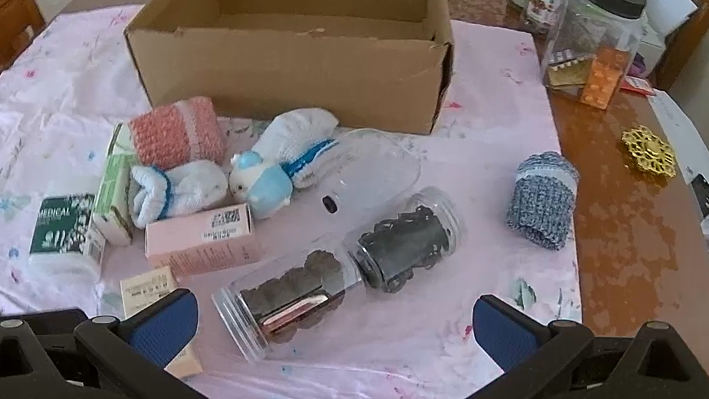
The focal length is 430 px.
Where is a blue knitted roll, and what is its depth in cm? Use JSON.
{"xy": [541, 208], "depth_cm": 30.4}
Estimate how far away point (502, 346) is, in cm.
10.7
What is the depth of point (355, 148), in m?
0.338
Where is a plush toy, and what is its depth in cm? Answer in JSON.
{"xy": [260, 182], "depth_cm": 31.2}
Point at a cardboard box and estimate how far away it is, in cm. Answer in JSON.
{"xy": [257, 65], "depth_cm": 35.2}
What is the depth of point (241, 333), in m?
0.241
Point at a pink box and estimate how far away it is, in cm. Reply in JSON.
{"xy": [212, 239], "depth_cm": 28.8}
